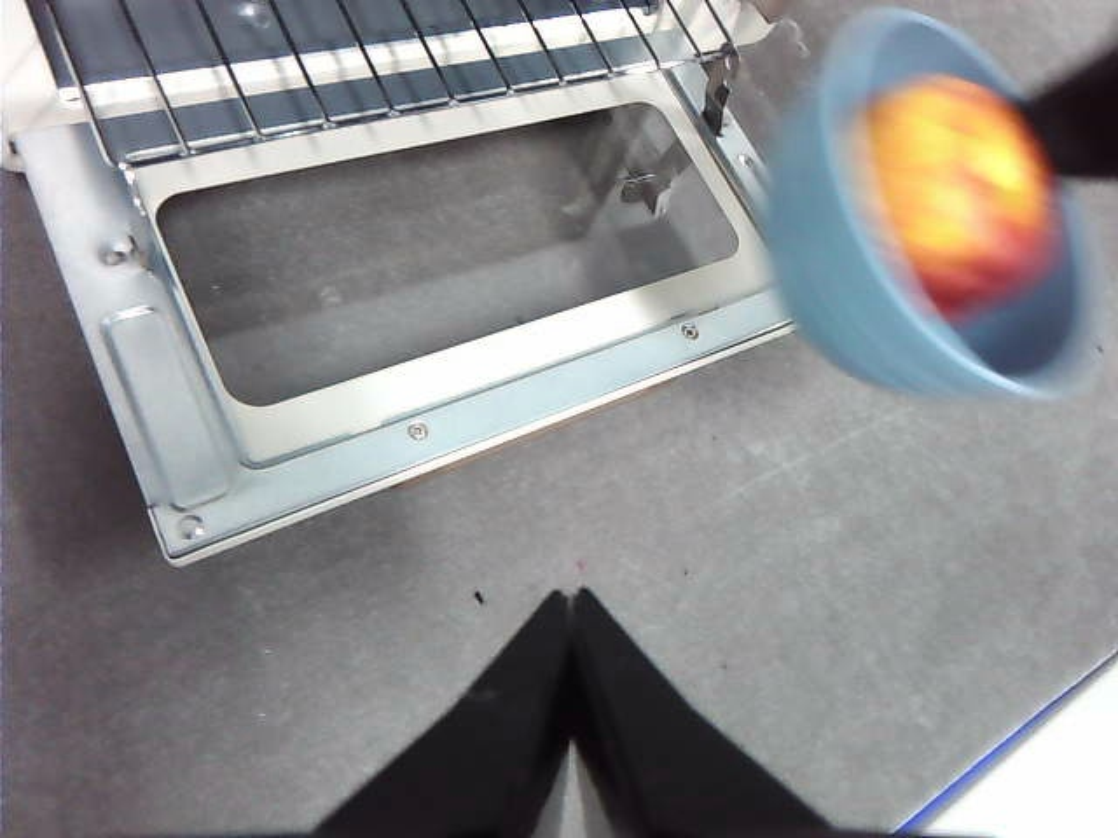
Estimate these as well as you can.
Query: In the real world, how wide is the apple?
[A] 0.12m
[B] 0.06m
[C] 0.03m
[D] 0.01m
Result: [B]
